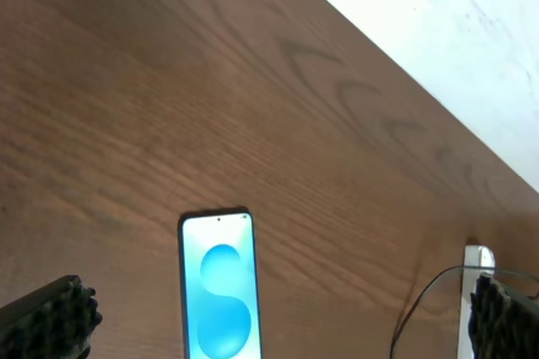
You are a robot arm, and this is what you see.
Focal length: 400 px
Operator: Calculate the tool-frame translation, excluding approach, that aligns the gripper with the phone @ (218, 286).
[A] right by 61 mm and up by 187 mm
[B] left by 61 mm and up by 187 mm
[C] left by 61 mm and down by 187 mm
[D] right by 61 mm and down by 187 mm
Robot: C
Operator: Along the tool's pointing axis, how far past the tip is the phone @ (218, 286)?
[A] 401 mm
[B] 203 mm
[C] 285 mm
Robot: B
